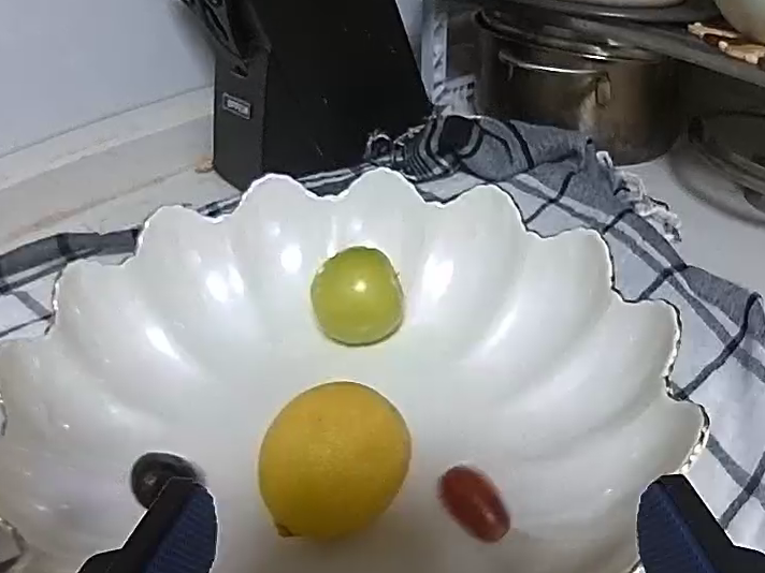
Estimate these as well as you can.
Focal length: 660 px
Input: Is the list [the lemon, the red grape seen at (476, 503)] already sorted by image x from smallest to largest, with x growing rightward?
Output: yes
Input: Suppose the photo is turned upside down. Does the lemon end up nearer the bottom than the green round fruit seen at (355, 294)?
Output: no
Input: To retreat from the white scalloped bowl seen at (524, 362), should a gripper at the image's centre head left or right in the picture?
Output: left
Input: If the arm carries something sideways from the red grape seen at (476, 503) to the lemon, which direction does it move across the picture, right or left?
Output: left
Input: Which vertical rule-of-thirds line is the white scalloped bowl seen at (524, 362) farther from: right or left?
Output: left
